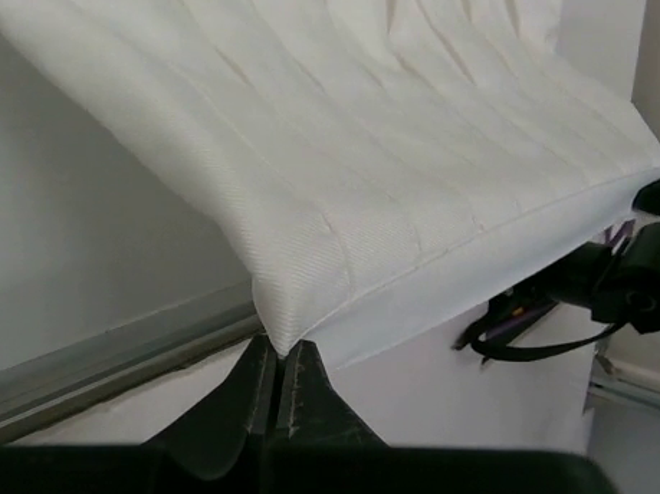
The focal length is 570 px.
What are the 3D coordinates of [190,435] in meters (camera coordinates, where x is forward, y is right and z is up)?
(0.080, -0.020, -0.028)

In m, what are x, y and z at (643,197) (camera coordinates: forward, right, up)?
(0.332, 0.179, 0.028)

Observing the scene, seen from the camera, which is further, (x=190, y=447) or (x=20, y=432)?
(x=20, y=432)

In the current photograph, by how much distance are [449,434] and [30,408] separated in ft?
1.29

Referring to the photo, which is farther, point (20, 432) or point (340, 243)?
point (20, 432)

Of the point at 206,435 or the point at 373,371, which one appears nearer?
the point at 206,435

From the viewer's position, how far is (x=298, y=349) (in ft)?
0.42

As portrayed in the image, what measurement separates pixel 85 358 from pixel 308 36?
17.0cm

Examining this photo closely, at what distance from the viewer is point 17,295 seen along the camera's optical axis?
0.674 ft

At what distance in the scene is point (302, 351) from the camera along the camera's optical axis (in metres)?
0.13

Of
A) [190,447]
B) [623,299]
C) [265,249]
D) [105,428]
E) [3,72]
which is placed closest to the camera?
[190,447]

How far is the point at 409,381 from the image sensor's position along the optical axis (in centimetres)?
43.5

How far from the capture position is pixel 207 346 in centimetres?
27.8

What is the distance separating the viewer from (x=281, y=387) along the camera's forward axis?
0.10 m

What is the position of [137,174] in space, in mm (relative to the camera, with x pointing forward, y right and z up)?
(234, -80, 30)

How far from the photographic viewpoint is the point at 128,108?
5.91 inches

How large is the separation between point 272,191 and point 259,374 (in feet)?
0.19

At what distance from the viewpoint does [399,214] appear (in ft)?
0.59

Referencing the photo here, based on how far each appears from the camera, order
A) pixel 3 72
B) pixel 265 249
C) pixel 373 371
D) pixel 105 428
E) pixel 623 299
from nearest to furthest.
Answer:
pixel 265 249 → pixel 3 72 → pixel 105 428 → pixel 373 371 → pixel 623 299

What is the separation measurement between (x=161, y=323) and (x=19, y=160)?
94 mm

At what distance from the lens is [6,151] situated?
19.5 centimetres

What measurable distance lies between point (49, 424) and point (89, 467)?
8.63 inches

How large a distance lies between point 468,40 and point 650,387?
0.70 m
